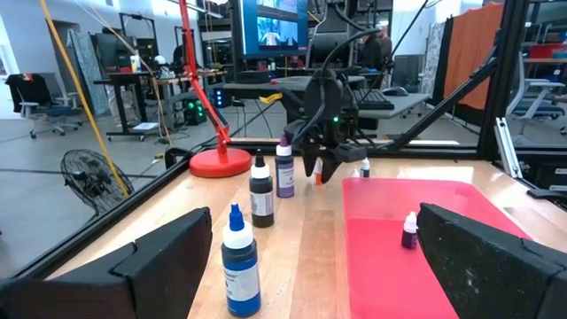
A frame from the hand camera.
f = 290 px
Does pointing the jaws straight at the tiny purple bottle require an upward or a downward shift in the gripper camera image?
Down
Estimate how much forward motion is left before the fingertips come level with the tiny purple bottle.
23.3 cm
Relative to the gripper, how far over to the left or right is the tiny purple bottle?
15.5 cm to the right
